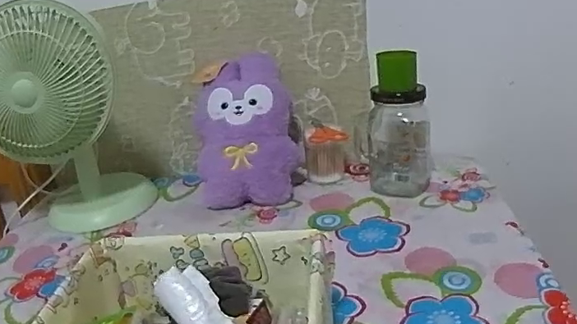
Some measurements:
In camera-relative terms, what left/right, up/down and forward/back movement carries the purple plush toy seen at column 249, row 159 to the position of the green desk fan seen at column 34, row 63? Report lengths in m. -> left 0.242; up 0.109; back 0.145
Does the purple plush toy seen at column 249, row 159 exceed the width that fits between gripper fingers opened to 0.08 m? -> Yes.
